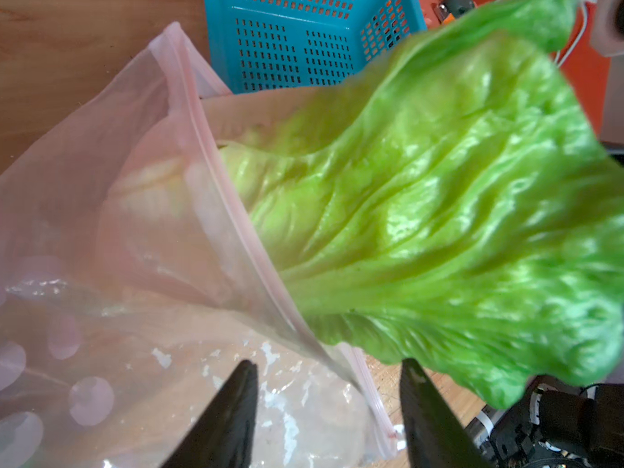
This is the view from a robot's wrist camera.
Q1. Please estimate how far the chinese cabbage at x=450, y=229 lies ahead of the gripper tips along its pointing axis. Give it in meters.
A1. Approximately 0.009m

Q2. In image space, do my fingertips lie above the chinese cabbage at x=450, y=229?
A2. No

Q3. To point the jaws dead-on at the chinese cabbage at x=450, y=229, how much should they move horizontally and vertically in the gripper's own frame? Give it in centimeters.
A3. 3.4cm to the right, then 4.4cm up

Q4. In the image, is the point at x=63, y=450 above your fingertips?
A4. No

